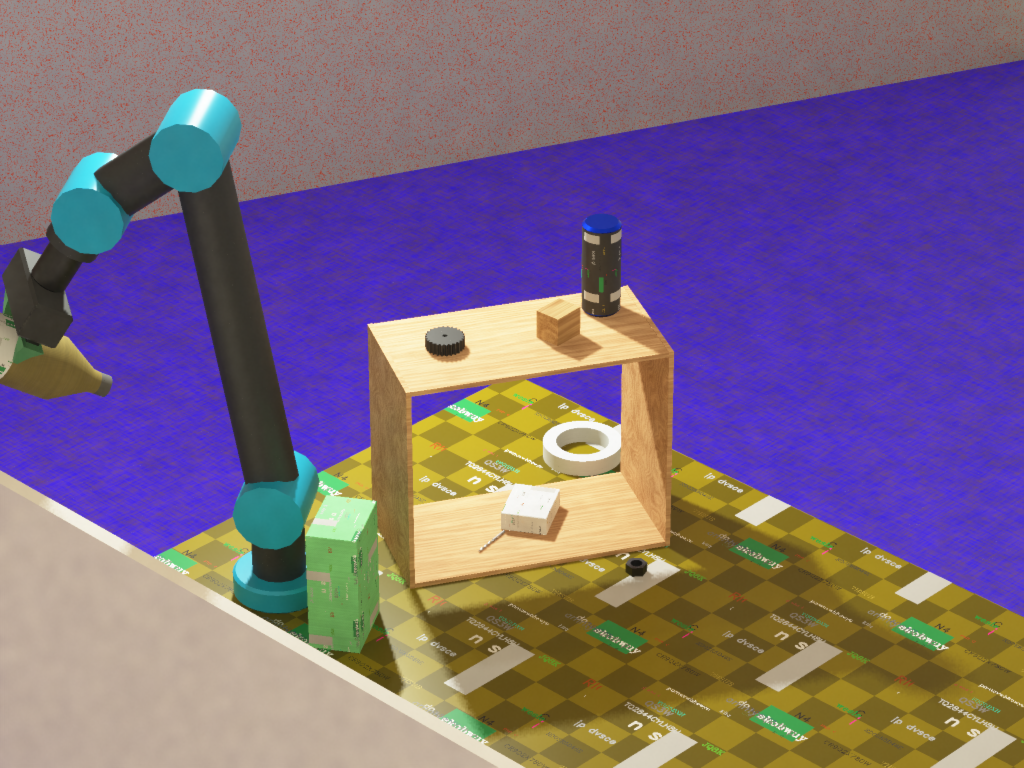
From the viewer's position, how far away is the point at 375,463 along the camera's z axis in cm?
503.2

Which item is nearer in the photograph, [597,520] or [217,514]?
[597,520]

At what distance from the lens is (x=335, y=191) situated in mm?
7659

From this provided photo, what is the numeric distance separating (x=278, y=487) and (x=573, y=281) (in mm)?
2564

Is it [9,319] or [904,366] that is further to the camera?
[904,366]

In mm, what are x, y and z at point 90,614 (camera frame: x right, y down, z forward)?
(-516, 282, 4505)

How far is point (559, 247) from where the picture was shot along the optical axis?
7.437 m

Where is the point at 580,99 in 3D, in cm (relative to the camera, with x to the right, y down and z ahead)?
(14.6, -60.5, 781.9)

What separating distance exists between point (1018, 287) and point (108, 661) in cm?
319.0

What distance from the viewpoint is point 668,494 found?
16.371 ft

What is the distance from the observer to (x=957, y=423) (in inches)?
268.51

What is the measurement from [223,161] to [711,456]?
2.304 m

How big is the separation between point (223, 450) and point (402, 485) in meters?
1.894

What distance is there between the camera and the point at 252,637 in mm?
4271

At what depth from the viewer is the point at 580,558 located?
16.399 ft

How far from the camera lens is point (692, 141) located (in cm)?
785.8
